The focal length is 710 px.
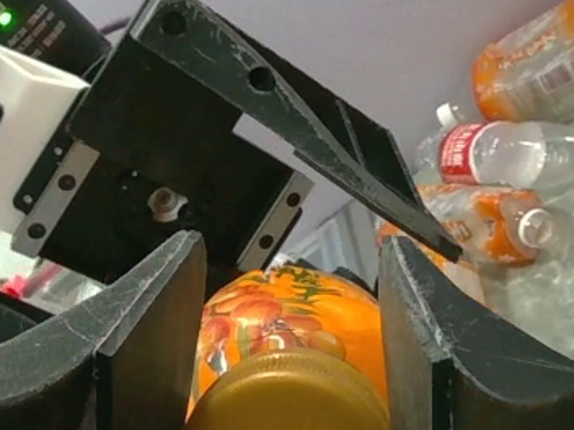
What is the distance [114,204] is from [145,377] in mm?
169

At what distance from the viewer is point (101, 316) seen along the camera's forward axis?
3.87 inches

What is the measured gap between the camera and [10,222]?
9.69 inches

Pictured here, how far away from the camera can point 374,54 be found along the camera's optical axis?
0.75 m

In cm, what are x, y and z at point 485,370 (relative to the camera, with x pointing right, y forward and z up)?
(2.1, 7.6, -1.7)

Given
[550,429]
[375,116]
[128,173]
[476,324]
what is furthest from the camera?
[375,116]

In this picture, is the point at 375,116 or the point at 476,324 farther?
the point at 375,116

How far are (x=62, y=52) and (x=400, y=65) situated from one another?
1.711 ft

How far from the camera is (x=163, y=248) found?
0.436ft

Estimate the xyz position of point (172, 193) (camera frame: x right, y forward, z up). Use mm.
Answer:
(-42, 263, 9)

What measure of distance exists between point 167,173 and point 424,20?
1.817 ft

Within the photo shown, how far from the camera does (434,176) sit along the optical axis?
0.76 m

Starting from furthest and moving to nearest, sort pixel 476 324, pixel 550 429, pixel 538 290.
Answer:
pixel 538 290 → pixel 476 324 → pixel 550 429

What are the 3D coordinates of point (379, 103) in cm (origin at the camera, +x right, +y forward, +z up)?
(10.4, 78.4, 12.6)

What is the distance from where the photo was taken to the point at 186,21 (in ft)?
0.74

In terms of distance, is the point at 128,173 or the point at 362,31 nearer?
the point at 128,173

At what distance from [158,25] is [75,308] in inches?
5.56

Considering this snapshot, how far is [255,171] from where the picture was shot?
0.27 meters

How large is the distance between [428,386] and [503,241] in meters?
0.52

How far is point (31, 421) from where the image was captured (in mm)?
60

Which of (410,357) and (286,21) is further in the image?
(286,21)

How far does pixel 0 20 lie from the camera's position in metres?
0.28

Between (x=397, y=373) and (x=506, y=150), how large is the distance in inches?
22.26
